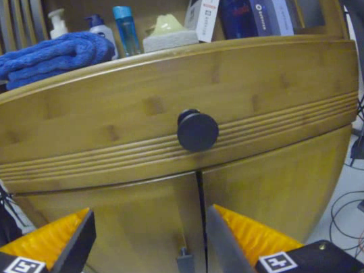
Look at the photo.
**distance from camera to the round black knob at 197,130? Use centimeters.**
roughly 20.1 cm

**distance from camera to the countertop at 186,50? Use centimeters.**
roughly 20.7 cm

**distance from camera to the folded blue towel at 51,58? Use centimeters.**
roughly 25.9 cm

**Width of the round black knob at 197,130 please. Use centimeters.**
roughly 4.0 cm

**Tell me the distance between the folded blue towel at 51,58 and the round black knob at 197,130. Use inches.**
roughly 8.4 in

